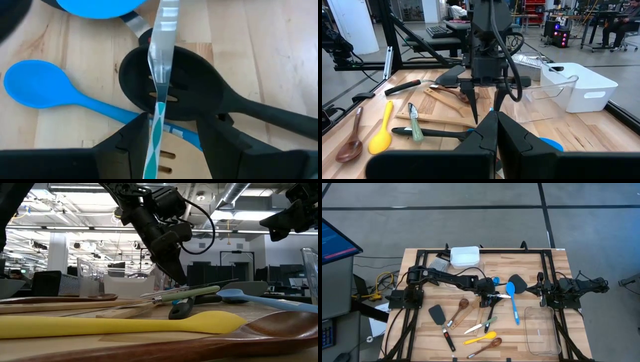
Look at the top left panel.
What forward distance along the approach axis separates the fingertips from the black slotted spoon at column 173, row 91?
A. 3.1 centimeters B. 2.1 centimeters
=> A
